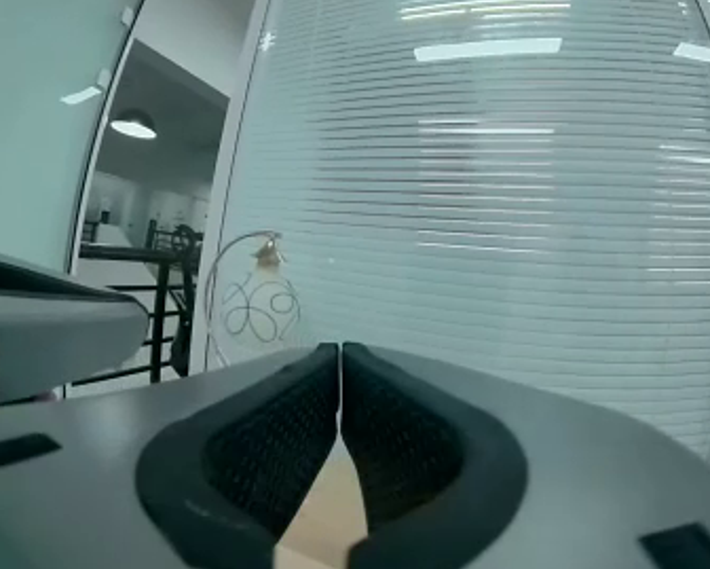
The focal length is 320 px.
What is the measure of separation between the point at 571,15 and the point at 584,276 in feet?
1.695

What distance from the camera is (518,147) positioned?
504 mm

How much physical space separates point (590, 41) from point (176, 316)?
243.7 centimetres

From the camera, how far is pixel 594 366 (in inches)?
19.07

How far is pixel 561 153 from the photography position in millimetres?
478

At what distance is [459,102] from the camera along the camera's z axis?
1.744ft

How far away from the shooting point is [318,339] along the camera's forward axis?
65.6 centimetres

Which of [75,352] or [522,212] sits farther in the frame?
[522,212]

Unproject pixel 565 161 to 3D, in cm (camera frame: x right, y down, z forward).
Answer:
(37.3, -19.2, 47.7)

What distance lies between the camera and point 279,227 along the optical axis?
0.679 m

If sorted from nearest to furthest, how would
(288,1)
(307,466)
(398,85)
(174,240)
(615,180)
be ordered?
(307,466) → (615,180) → (398,85) → (288,1) → (174,240)

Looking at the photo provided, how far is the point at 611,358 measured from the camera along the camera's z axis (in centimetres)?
47.3

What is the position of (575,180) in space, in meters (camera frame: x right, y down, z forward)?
(0.386, -0.156, 0.475)

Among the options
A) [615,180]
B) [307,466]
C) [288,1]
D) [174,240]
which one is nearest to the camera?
[307,466]

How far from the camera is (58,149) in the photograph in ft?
3.086

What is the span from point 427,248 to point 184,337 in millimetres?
1759

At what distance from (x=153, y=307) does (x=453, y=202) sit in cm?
208.2

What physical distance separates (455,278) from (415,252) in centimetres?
8.5

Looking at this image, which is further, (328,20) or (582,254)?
(328,20)

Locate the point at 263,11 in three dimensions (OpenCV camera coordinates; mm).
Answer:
(-264, -756, 662)

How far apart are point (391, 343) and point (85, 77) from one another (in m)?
1.583

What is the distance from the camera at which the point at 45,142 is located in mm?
884

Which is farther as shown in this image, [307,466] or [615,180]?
[615,180]
